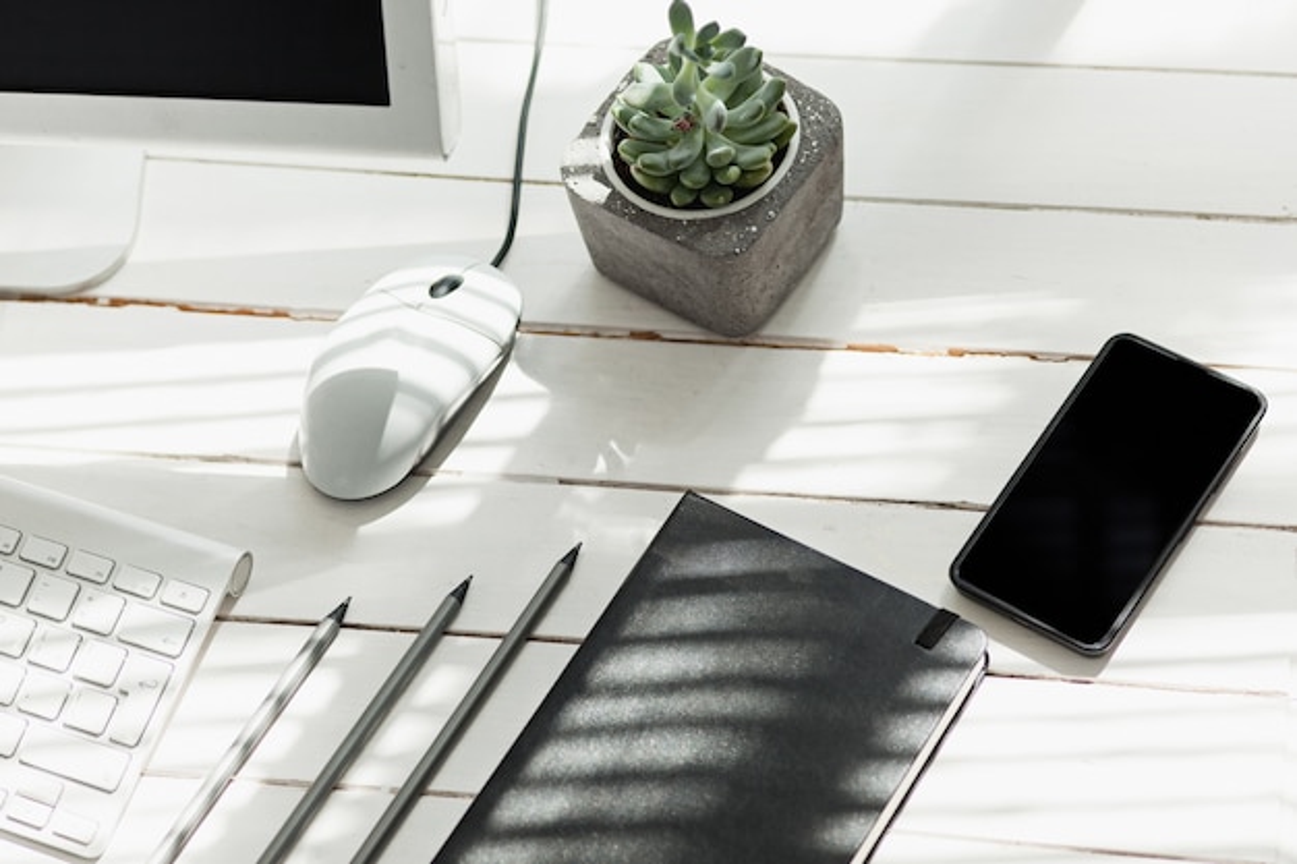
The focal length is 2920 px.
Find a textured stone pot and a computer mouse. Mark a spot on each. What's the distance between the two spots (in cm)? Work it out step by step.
Textured stone pot: pixel (719, 241), depth: about 125.8 cm
Computer mouse: pixel (402, 371), depth: about 126.8 cm
Gap in the image plane: about 14.8 cm
Depth gap = 126.8 - 125.8 = 1.0 cm
Distance = sqrt(gap in the image plane^2 + depth gap^2) = sqrt(14.8^2 + 1.0^2) = 14.8 cm
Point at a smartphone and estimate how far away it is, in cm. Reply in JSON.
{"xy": [1109, 492], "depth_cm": 123.6}
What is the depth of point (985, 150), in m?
1.359
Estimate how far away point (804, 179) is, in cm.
127.1
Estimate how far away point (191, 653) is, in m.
1.235
